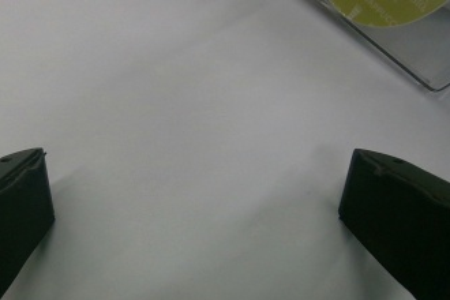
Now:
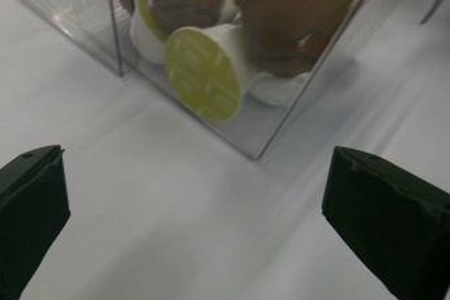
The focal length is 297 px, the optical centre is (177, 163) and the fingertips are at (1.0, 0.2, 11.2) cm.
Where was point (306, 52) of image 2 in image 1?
out of view
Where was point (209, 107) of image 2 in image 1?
[378, 2]
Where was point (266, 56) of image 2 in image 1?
out of view
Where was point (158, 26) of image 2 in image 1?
out of view
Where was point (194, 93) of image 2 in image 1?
out of view
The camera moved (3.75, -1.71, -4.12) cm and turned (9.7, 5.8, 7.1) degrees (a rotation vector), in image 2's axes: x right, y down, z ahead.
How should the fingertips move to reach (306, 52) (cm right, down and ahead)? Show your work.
Match in image 1: out of view, so can't triangulate
Depth ≈ 12.1 cm
Right of the camera = (x - centre x) * depth / focal length = (306 - 177) * 12.1 / 297 = 5.3 cm
Down from the camera = (y - centre y) * depth / focal length = (52 - 163) * 12.1 / 297 = -4.5 cm
Offset = (right, down, depth) - fingertips = (5.3, -4.5, 12.1) - (1.0, 0.2, 11.2) = (4.3, -4.7, 0.9) cm
Would the fingertips close on that exact spot? no
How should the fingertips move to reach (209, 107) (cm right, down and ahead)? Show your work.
Match in image 1: (378, 2)
Lens distortion: small
Corrected for the turn = (378, 2) rotated by (-9.7, -5.8, -7.1) degrees = (309, 50)
Parallax in x = 309 - 209 = 100 px
Pixels from centre = 309 - 177 = 132 px
Depth = (focal length * move right - pixels from centre * move ahead) / parallax = (297 * 3.75 - 132 * (-4.12)) / 100 = (1113.75 - (-543.84)) / 100 = 1657.59 / 100 = 16.6 cm
Right of the camera = (x - centre x) * depth / focal length = (209 - 177) * 16.6 / 297 = 1.8 cm
Down from the camera = (y - centre y) * depth / focal length = (107 - 163) * 16.6 / 297 = -3.1 cm
Offset = (right, down, depth) - fingertips = (1.8, -3.1, 16.6) - (1.0, 0.2, 11.2) = (0.8, -3.3, 5.4) cm
Would the fingertips close on that exact spot? no
